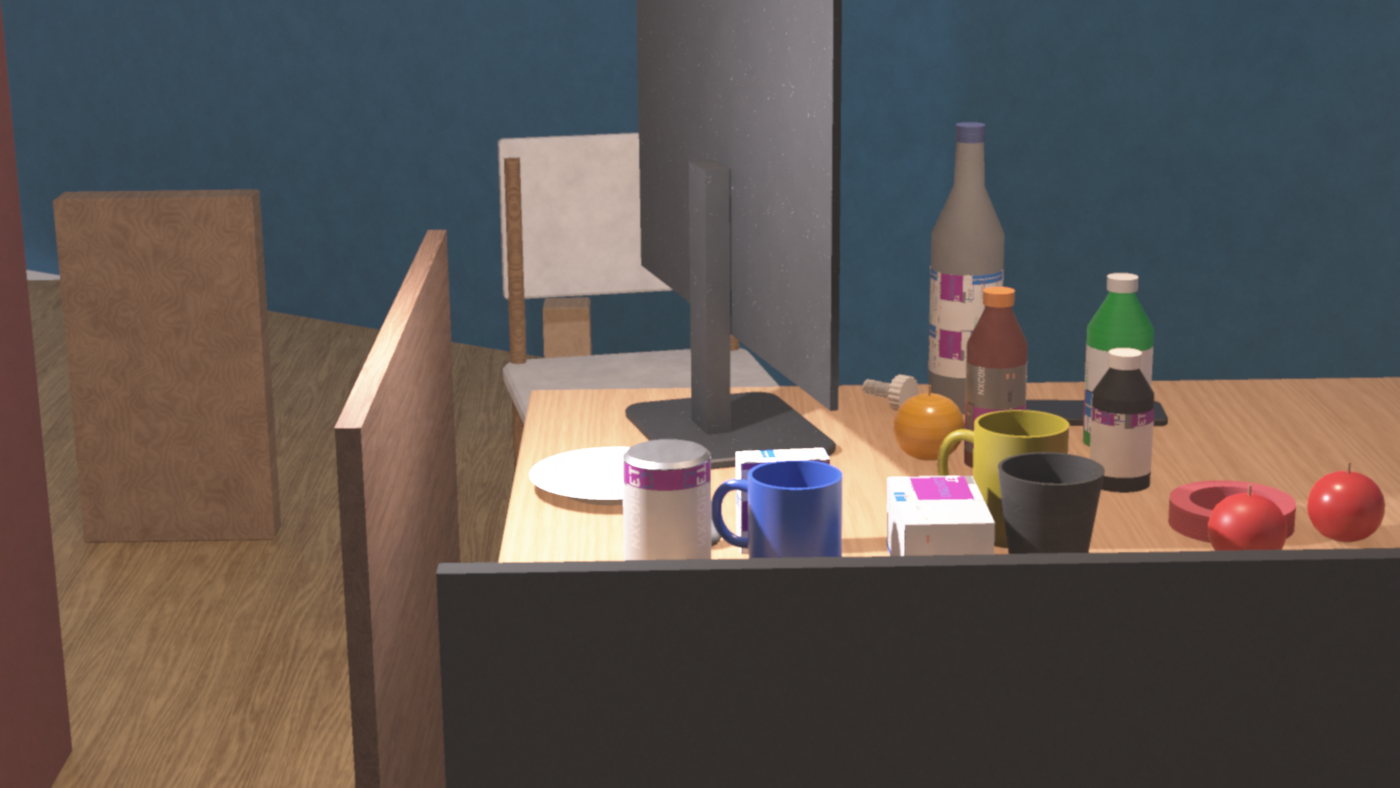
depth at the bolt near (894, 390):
8 ft.
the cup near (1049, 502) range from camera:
6 ft.
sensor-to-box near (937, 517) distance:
6 ft.
